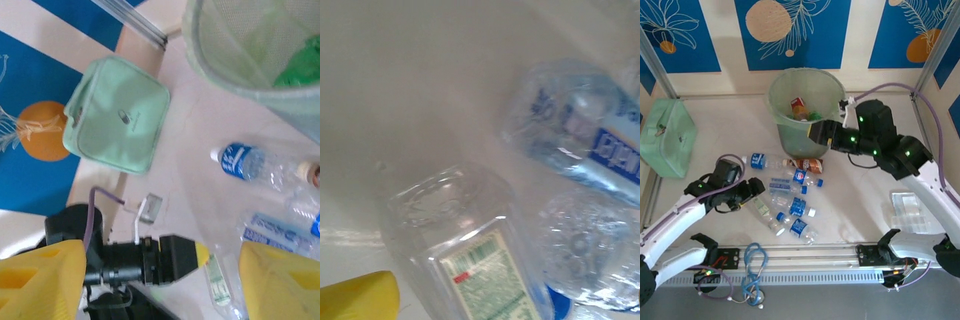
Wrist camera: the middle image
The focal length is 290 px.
the green-white label at pixel (473,270) left-right relation to gripper ... Left
